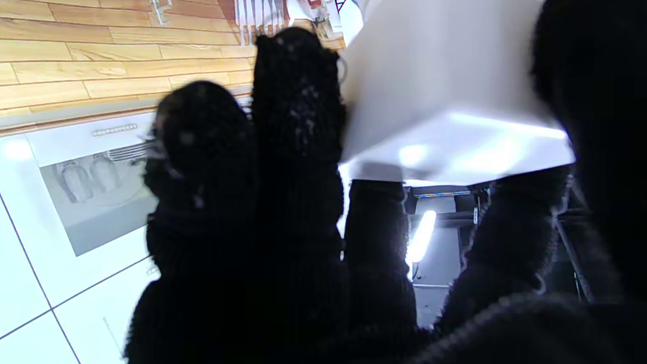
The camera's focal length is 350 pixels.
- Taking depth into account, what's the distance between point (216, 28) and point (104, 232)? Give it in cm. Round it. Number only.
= 45
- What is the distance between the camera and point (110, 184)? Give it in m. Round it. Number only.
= 0.51
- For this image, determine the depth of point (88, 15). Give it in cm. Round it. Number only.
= 52
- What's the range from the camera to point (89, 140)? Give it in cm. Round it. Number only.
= 50
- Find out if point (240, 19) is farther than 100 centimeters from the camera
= no
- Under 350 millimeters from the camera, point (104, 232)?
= no
